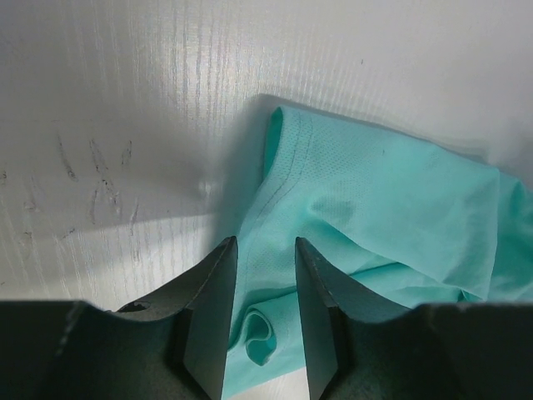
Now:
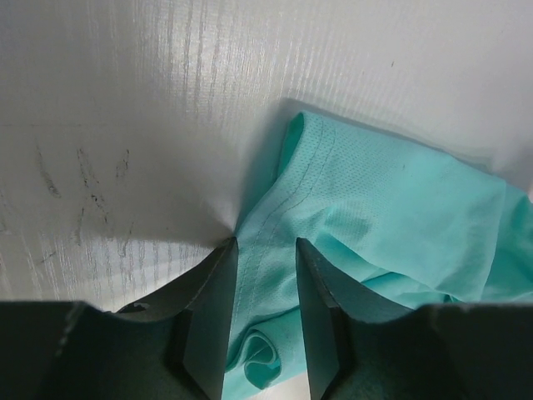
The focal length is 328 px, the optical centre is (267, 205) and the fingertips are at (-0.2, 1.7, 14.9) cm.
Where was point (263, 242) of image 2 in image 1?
[260, 227]
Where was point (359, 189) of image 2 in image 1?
[344, 175]
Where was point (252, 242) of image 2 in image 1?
[250, 230]
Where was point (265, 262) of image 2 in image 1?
[261, 245]
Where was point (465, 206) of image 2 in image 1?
[460, 195]
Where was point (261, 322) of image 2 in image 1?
[260, 301]
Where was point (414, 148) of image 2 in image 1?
[394, 138]
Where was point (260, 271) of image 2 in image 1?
[257, 253]
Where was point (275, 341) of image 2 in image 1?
[271, 319]
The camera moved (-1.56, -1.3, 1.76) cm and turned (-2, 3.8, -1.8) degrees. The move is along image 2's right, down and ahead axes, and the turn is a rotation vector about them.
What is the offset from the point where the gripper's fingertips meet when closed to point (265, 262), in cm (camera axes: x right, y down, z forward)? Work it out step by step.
Match in image 1: (261, 245)
Lens distortion: small
Without the rotation = (261, 245) rotated by (2, -3.8, 1.8) degrees = (238, 233)
Shift in y = 233 − 262 = -29 px
Pixels from centre = 233 − 205 = 28 px
Depth = (focal length × move down − pixels from centre × move ahead) / shift = (328 × (-1.3) − 28 × 1.76) / (-29) = (-426.4 − 49.28) / (-29) = -475.68 / (-29) = 16.4 cm
Right of the camera = (x − centre x) × depth / focal length = (265 − 267) × 16.4 / 328 = -0.1 cm
Down from the camera = (y − centre y) × depth / focal length = (262 − 205) × 16.4 / 328 = 2.8 cm
Offset = (right, down, depth) − fingertips = (-0.1, 2.8, 16.4) − (-0.2, 1.7, 14.9) = (0.1, 1.1, 1.5) cm
Between the fingers? no
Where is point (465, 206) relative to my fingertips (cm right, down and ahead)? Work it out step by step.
Match in image 1: (460, 195)
Lens distortion: small
Without the rotation = (460, 195) rotated by (2, -3.8, 1.8) degrees = (432, 190)
Shift in x = 432 − 465 = -33 px
Pixels from centre = 432 − 267 = 165 px
Depth = (focal length × move right − pixels from centre × move ahead) / shift = (328 × (-1.56) − 165 × 1.76) / (-33) = (-511.68 − 290.4) / (-33) = -802.08 / (-33) = 24.3 cm
Right of the camera ≈ 14.9 cm
Down from the camera ≈ 0.1 cm
Offset = (right, down, depth) − fingertips = (14.9, 0.1, 24.3) − (-0.2, 1.7, 14.9) = (15.1, -1.6, 9.4) cm
Between the fingers? no
